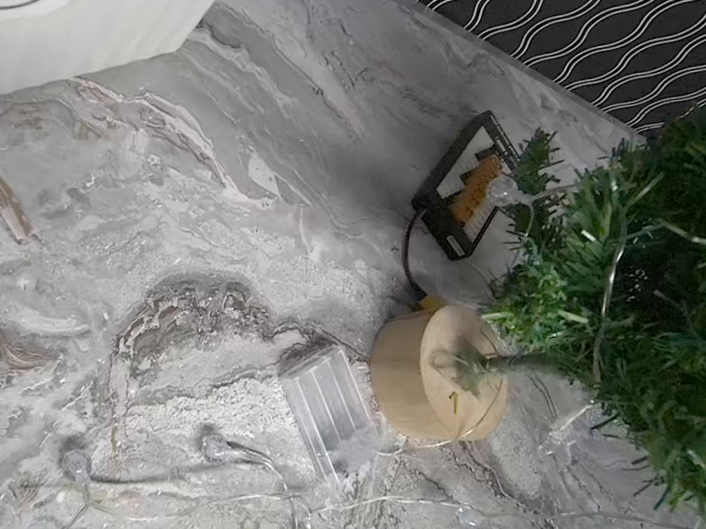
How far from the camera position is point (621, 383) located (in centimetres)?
29.1

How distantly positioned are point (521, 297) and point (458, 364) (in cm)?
15.1

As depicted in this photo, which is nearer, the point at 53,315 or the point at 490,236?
the point at 53,315

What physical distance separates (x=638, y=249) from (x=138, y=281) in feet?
0.87

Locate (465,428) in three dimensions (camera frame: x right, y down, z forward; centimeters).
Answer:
(7.3, 11.0, 40.1)

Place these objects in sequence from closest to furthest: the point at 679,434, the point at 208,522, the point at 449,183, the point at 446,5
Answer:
the point at 679,434
the point at 208,522
the point at 449,183
the point at 446,5

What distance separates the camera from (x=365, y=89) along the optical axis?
0.50 m

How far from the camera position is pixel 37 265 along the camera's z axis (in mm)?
270

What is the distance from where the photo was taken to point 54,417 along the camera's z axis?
25.7 centimetres

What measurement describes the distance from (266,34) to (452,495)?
383 millimetres

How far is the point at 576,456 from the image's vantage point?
570mm

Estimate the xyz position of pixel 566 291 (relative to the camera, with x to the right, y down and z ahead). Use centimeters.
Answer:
(9.9, 1.4, 29.9)

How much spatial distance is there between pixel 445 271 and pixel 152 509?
32.4 cm

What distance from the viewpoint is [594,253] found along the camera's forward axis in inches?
11.78

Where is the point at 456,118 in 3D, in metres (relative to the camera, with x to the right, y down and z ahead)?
(0.092, -0.135, 0.577)

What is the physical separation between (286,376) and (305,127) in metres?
0.20

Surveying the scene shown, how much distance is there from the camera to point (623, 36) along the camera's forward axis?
2.331ft

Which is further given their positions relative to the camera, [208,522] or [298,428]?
[298,428]

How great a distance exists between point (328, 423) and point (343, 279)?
11.2 cm

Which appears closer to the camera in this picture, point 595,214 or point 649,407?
point 649,407

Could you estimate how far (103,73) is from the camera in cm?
32.8

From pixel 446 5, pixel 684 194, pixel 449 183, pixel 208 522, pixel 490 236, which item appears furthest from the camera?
pixel 446 5

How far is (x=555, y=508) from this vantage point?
530 millimetres
